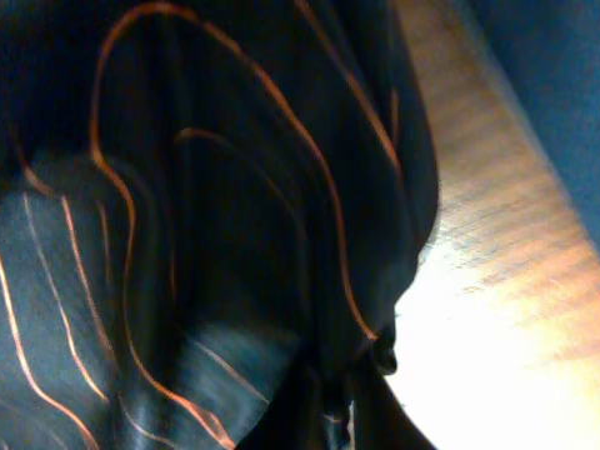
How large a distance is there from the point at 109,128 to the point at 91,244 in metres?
0.028

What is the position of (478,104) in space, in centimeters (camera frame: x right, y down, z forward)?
(3.2, -2.2, 7.0)

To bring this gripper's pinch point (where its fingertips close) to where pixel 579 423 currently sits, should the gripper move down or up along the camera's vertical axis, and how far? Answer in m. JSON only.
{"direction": "down", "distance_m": 0.022}

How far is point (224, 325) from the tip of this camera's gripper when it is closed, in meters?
0.027

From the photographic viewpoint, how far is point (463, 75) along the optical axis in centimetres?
6.8

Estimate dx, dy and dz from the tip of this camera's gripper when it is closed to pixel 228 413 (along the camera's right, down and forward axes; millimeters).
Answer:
(-25, 14, 12)

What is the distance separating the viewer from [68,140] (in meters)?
0.080

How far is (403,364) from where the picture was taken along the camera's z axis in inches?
3.91

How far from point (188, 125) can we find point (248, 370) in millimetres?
58

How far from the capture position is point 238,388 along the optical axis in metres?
0.102

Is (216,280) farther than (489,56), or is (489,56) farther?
(216,280)

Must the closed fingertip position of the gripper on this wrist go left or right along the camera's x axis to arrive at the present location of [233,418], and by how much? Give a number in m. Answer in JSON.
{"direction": "left", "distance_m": 0.024}

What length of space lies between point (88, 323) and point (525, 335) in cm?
10.6

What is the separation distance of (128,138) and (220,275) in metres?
0.033

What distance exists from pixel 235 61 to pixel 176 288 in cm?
4.9

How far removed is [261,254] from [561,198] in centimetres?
6.2

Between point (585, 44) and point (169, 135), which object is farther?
point (169, 135)

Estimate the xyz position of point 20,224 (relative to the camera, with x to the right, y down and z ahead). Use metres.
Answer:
(-0.060, 0.000, 0.091)

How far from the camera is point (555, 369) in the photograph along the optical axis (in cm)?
10.0

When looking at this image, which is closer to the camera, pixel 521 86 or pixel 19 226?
pixel 521 86

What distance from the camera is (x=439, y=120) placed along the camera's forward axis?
0.235 ft

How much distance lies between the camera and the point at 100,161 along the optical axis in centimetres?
8.2

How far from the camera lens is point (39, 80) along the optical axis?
0.074m

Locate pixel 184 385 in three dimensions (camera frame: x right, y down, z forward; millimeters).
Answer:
(-28, 40, 103)

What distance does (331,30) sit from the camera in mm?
65
